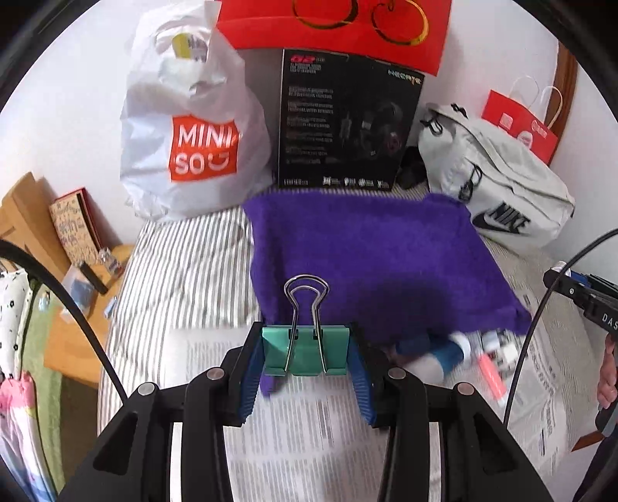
In camera coordinates, the white Miniso bag at (193,128) has a depth of 21.5 centimeters.
Between the purple towel at (371,255) and the teal binder clip at (305,350), the one that comes first in depth is the teal binder clip.
Comparing pixel (200,334) and the black headset box at (348,120), the smaller distance from the camera belongs to pixel (200,334).
The estimated depth of pixel (443,282) from the camera is 28.2 centimeters.
Pixel (264,450) and pixel (188,209) differ in depth, and the closer of them is pixel (264,450).
Pixel (302,106) sits 27.3 centimeters from the camera.
Looking through the camera, pixel (345,286) is about 26.8 centimeters away.
The camera depth at pixel (131,108) is 17.4 centimeters.
